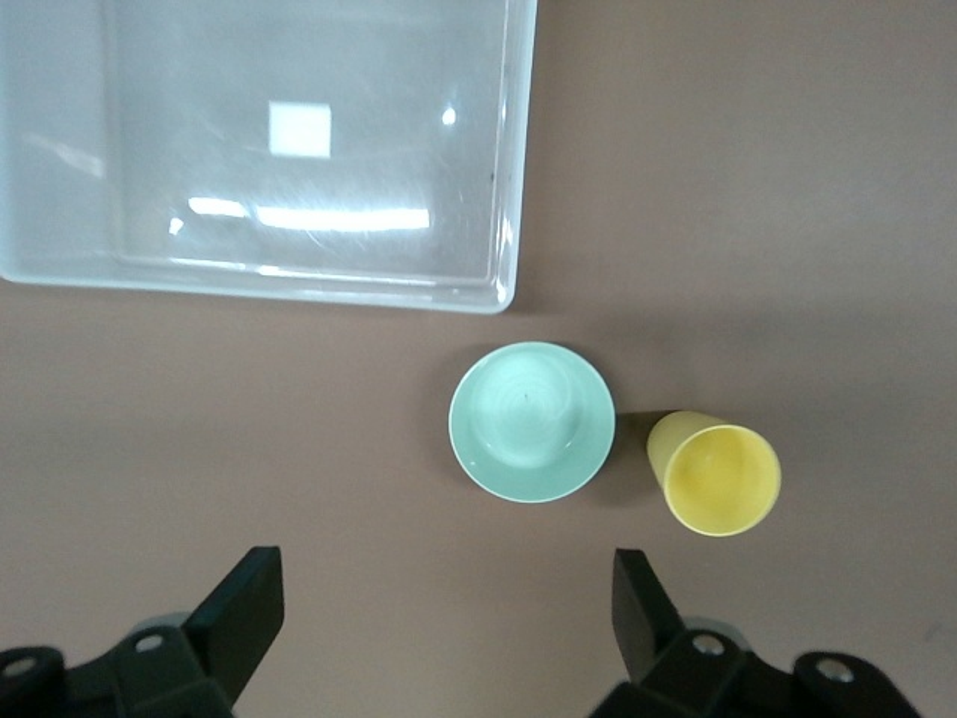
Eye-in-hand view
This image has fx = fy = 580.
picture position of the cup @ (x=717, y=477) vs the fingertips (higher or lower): higher
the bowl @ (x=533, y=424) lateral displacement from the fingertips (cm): right 5
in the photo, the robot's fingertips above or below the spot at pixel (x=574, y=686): above
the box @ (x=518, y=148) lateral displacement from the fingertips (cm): right 3
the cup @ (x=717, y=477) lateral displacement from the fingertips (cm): right 18
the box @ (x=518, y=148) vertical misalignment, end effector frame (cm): up 17
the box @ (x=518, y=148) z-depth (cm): 34
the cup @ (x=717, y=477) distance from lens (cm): 43
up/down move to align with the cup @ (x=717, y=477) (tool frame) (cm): down 5
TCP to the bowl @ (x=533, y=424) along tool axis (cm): 29
